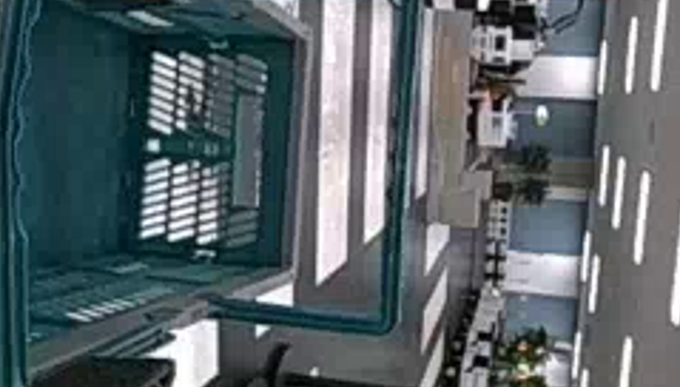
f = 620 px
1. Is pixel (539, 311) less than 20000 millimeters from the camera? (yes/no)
Yes.
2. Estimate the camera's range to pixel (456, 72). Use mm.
7286 millimeters or so.
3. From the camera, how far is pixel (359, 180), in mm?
4006 millimeters.
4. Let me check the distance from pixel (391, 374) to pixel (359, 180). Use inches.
Estimated: 88.4 inches.
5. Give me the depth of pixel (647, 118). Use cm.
Looks like 806.1 centimeters.
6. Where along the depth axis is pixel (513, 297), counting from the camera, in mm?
Pixel (513, 297) sits about 11697 millimeters away.
